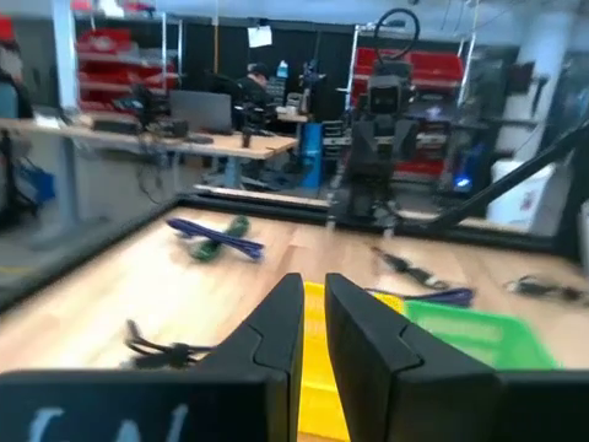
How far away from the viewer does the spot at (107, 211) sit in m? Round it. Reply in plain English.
It's about 3.1 m away.
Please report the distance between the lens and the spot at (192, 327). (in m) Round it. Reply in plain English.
Maybe 0.4 m.
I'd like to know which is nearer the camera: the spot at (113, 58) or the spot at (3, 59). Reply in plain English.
Going with the spot at (3, 59).
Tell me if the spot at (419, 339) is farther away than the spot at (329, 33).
no
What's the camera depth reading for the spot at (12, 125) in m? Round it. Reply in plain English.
It's about 2.2 m away.
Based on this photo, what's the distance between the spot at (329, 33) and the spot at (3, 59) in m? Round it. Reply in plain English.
About 3.4 m apart.
